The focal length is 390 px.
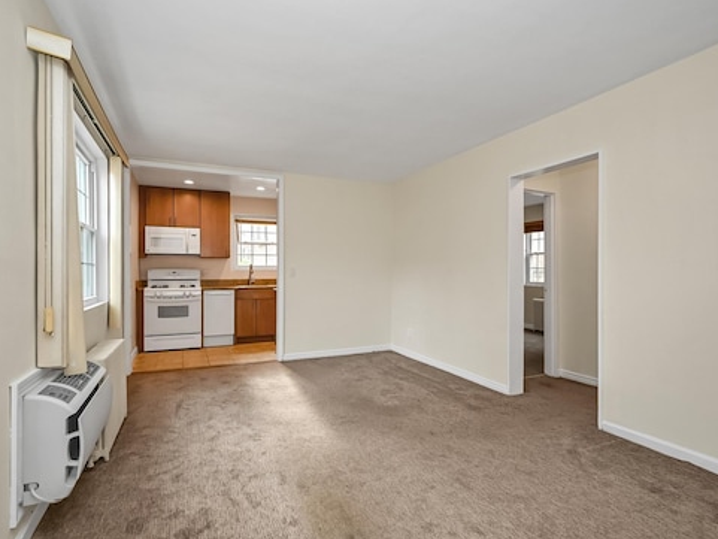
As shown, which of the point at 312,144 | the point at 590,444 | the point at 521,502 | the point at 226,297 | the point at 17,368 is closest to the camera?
the point at 17,368

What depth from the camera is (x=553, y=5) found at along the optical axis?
185cm

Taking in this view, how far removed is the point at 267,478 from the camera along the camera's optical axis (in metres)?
2.16

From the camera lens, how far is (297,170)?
481 cm

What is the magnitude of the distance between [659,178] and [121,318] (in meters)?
4.14

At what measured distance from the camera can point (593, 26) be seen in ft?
6.61

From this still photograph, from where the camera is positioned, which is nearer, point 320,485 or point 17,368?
point 17,368

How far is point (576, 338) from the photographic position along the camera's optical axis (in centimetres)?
418

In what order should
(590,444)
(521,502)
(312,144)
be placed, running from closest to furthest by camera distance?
(521,502) → (590,444) → (312,144)

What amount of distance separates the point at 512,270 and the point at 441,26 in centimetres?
228

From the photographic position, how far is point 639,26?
6.65 ft

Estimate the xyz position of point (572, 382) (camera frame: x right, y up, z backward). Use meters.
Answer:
(2.20, -1.17, -4.10)

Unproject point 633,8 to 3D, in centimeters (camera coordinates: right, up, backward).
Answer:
(130, 124, -188)

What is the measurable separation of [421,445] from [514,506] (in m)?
0.75

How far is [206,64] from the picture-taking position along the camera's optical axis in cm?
231

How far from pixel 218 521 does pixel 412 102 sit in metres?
2.85

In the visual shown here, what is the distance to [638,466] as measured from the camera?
7.66 feet

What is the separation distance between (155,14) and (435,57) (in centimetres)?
149

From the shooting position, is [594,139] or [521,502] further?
[594,139]

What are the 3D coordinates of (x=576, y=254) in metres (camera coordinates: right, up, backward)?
(2.29, 0.16, -4.18)

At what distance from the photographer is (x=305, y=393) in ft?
12.0

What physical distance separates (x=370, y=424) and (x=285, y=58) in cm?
255
